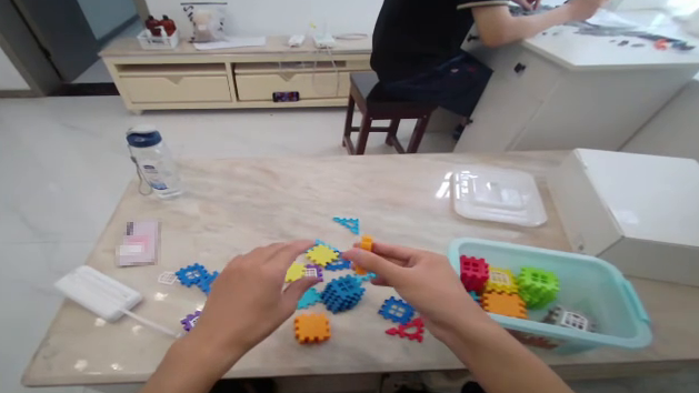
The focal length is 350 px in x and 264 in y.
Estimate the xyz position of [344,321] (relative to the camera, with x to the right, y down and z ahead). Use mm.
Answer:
(-11, 274, 569)

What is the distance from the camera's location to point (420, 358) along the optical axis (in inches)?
21.47

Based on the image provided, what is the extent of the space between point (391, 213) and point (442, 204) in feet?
0.437

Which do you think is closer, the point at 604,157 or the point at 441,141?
the point at 604,157

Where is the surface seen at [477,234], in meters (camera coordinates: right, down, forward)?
(0.266, 0.110, 0.801)

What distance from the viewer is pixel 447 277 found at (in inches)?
14.02

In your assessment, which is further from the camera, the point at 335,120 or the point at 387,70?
the point at 335,120

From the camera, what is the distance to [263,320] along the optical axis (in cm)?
29.8

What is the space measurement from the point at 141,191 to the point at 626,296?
2.952 feet

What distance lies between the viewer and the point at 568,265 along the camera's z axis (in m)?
0.609

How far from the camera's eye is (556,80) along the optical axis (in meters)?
1.048

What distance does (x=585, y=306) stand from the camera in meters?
0.602

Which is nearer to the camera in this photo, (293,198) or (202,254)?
(202,254)

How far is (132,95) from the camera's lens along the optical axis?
1812 mm

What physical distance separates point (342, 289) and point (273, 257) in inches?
11.39

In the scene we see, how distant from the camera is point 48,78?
2017 millimetres

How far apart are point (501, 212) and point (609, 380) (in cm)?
72.1

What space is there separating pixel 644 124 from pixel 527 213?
24.14 inches

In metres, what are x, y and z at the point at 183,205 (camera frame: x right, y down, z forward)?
(-0.390, 0.027, 0.771)

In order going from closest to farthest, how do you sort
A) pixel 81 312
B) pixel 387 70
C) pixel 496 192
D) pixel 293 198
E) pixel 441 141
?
pixel 81 312 < pixel 293 198 < pixel 496 192 < pixel 387 70 < pixel 441 141

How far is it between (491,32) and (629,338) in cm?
101.8

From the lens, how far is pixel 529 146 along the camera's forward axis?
115.7cm

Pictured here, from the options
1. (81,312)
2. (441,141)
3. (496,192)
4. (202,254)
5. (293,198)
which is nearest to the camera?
(81,312)
